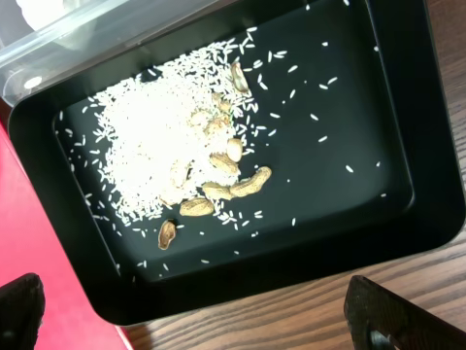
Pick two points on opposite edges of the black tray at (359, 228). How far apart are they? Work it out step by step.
Actual span ~ 27.0 cm
Edge pixels: (40, 200), (443, 97)
Span in pixels = sqrt((443 - 40)**2 + (200 - 97)**2) = 416 px
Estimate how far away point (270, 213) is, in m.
0.247
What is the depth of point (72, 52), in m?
0.211
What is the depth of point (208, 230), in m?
0.258
